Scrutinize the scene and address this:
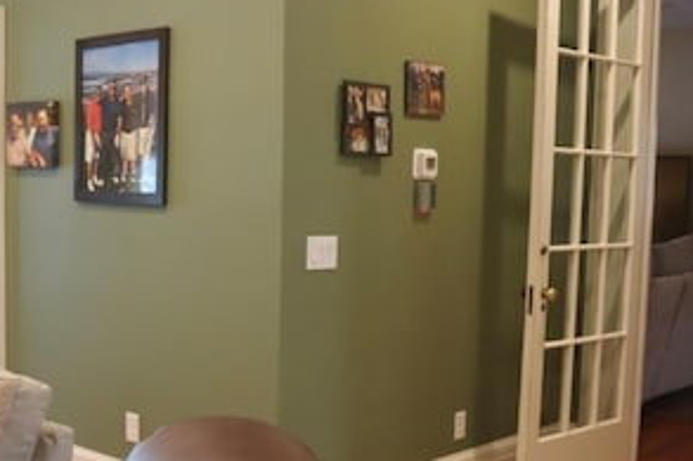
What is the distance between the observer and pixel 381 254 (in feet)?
13.2

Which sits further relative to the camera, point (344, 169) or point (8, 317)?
point (8, 317)

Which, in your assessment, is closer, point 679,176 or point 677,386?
point 677,386

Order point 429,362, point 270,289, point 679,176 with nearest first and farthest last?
point 270,289 → point 429,362 → point 679,176

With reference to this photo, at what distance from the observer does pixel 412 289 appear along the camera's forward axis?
4183 millimetres

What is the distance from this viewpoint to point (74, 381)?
14.2 ft

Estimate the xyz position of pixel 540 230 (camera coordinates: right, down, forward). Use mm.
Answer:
(752, 5, 4261)

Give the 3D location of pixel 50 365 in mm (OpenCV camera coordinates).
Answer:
(-1289, 588, 4435)

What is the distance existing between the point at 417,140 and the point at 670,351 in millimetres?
2870

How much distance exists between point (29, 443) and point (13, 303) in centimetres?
246

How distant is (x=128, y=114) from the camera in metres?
4.06

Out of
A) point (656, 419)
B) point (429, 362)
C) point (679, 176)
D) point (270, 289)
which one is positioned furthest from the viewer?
point (679, 176)

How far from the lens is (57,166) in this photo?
4.40 meters

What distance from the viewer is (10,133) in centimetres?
459

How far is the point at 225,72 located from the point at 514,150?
1533mm

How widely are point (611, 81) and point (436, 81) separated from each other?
915 millimetres

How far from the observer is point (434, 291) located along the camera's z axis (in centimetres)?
429

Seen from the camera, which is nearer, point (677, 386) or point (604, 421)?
point (604, 421)

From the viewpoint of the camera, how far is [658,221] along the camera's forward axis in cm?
963

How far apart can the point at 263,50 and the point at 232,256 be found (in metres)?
0.73

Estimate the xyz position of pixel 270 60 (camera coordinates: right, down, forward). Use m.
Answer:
(-0.26, -0.58, 3.61)

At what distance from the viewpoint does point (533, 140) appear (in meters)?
4.65

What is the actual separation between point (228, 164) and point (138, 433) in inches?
45.7
